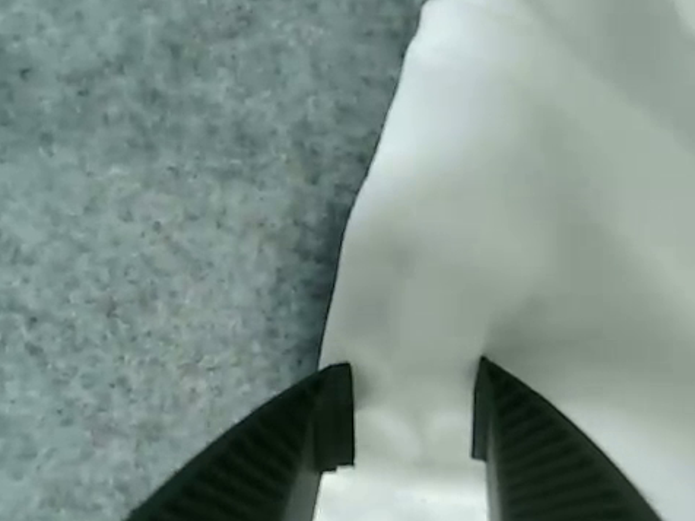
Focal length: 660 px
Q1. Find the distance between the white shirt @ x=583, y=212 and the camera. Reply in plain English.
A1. The white shirt @ x=583, y=212 sits about 4.3 inches away.

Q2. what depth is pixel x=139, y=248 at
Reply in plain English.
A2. 4.7 inches from the camera.

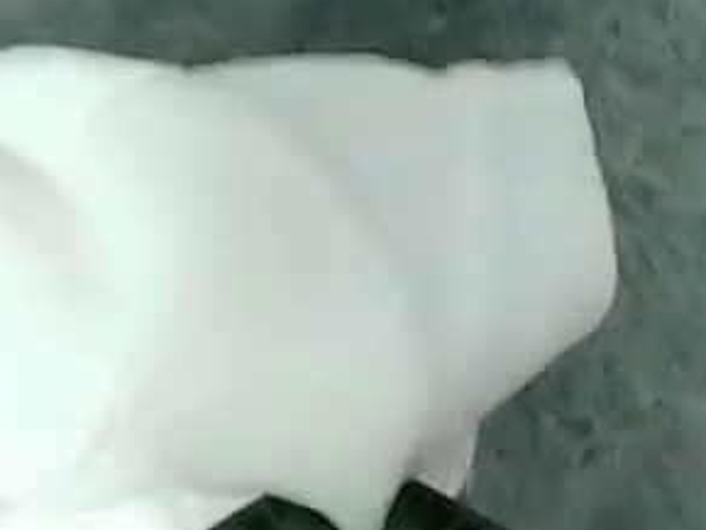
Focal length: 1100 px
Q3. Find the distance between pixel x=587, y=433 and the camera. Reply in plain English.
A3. Pixel x=587, y=433 sits about 8.9 inches away.

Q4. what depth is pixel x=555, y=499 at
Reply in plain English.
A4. 8.9 inches from the camera.

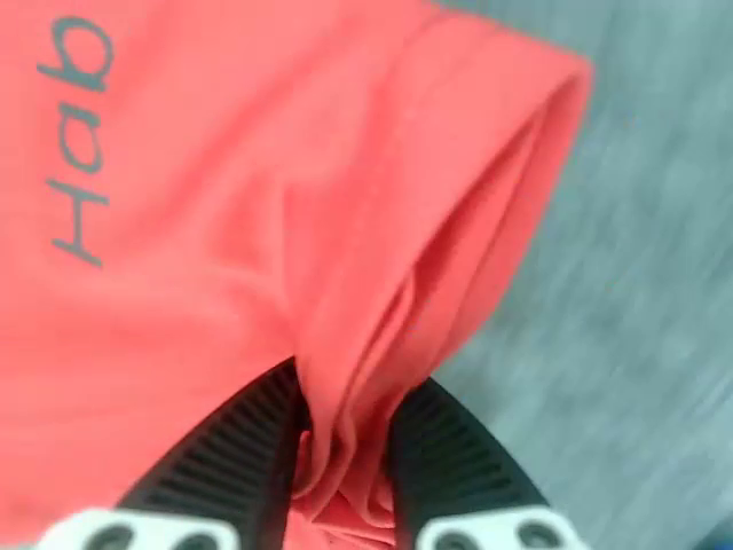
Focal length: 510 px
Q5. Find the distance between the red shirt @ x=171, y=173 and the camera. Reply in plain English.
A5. The red shirt @ x=171, y=173 sits about 4.9 inches away.

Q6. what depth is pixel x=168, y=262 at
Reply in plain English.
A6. 5.1 inches from the camera.

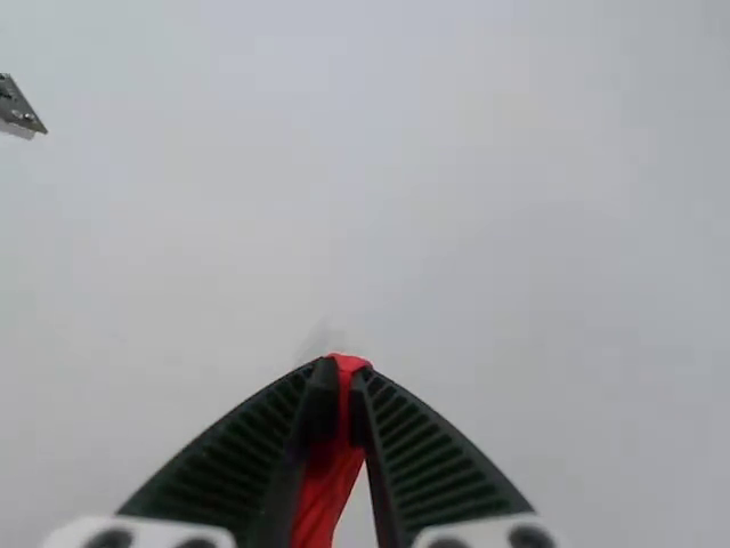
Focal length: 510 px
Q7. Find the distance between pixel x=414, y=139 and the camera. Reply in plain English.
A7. Pixel x=414, y=139 sits about 18.7 inches away.

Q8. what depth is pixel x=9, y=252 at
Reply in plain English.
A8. 16.6 inches from the camera.

